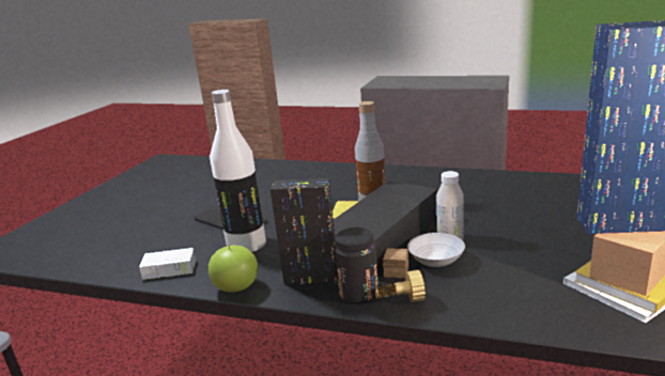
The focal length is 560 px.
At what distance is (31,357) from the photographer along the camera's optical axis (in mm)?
2354

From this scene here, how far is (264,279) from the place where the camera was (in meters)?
0.987

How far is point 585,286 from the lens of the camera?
0.849 meters

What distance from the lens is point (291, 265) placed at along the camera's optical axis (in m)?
0.949

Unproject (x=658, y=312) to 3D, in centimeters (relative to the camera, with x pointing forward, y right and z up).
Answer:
(78.9, 47.6, -18.2)

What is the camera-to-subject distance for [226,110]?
100.7cm

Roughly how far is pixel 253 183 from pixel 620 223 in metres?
0.627

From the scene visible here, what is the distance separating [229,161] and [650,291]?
71.3cm

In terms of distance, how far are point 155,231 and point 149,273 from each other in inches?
8.13

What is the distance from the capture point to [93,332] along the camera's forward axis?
2.473 meters

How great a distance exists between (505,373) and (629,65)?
1519mm

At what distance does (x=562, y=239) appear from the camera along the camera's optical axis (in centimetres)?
101.7

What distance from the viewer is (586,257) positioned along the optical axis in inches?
37.39

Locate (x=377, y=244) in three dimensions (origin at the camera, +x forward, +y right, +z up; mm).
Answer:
(950, 77, -96)
